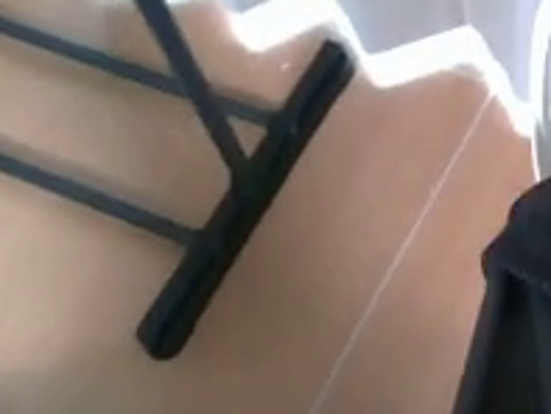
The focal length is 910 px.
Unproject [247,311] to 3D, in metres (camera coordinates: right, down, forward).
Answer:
(-0.025, 0.107, 0.953)

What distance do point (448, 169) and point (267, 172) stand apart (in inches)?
7.65

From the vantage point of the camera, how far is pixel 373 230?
0.964 meters

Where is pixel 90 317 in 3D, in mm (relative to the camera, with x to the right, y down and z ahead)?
(-182, 116, 999)

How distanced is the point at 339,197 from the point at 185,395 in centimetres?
26.2

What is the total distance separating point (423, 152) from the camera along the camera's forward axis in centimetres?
100.0

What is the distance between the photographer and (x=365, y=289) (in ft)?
3.053

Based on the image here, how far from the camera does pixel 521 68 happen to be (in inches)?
35.96

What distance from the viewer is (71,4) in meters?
1.250

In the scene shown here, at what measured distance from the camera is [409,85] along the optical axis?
105.2 cm

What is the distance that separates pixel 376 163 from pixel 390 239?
98 mm

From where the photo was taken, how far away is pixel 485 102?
3.322ft

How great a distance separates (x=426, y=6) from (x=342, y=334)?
1.214 ft

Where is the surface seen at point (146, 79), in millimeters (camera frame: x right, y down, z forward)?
(-140, -146, 1142)

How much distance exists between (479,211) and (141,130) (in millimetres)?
407

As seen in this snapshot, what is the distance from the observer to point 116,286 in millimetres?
1012

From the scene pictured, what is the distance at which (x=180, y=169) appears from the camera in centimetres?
107.1

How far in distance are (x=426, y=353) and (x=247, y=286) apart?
205mm
